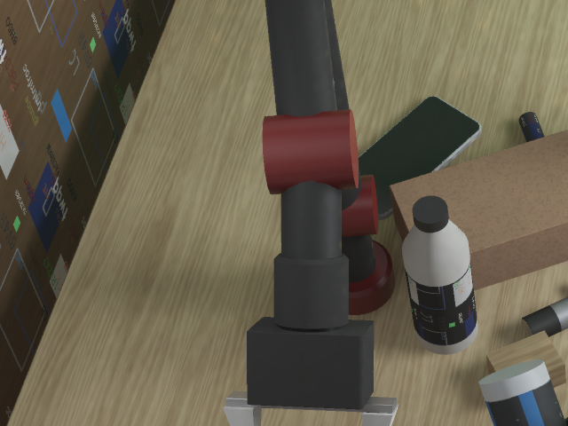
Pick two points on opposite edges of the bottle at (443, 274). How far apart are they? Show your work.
Actual span ≈ 5.7 cm
Endpoints: (406, 279), (471, 271)
Span in the image = sqrt((471 - 406)^2 + (279 - 271)^2) = 65 px
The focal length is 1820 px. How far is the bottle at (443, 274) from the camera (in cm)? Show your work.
Distance from the camera = focal length * actual span / span in the image = 1820 * 5.7 / 65 = 159.6 cm
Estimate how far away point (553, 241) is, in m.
1.67
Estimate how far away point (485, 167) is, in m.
1.70
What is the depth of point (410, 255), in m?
1.56
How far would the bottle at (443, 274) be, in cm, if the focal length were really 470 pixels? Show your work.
Distance from the camera = focal length * actual span / span in the image = 470 * 5.7 / 65 = 41.2 cm
